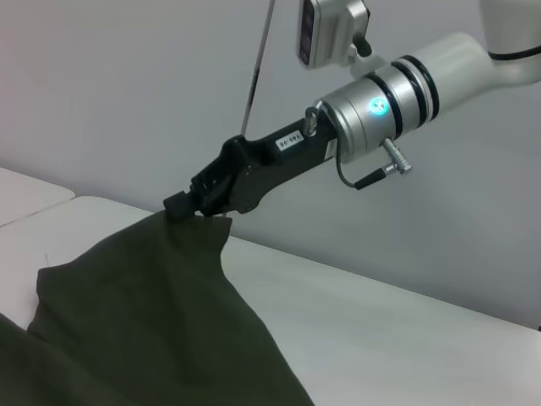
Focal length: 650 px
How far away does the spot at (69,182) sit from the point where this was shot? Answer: Looks like 85.1 centimetres.
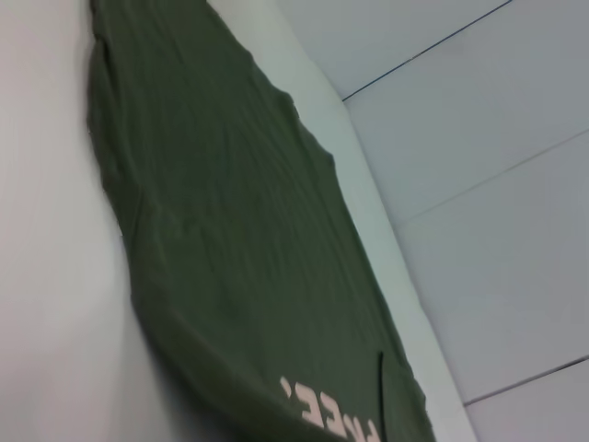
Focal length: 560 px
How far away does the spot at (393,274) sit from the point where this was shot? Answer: Looks like 95.5 centimetres.
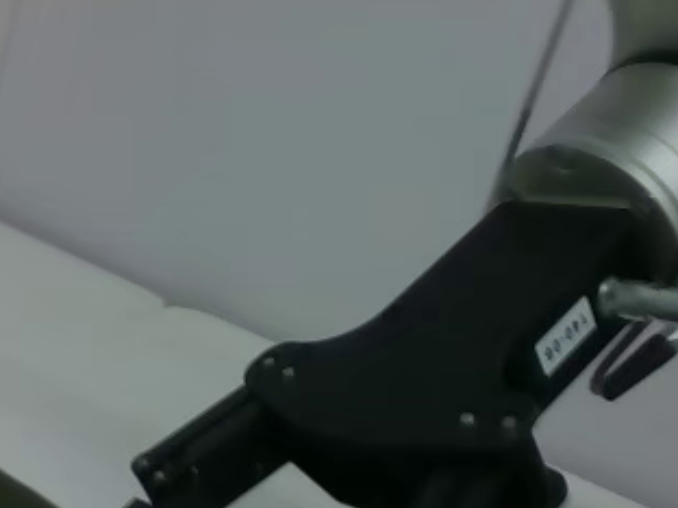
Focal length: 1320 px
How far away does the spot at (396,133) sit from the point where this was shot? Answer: Looks like 89.1 centimetres.
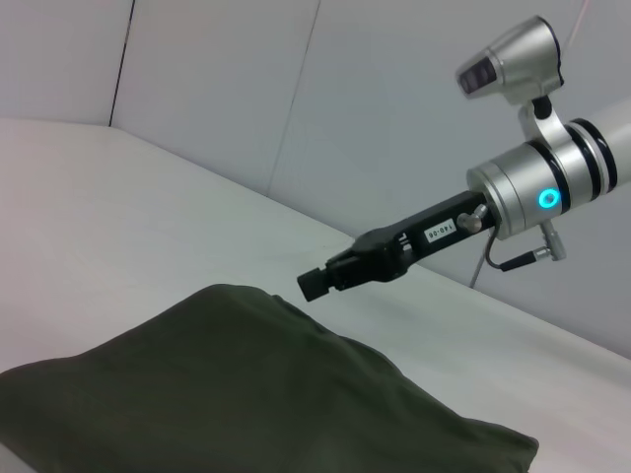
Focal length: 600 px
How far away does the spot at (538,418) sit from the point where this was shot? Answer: Looks like 54.1 centimetres.
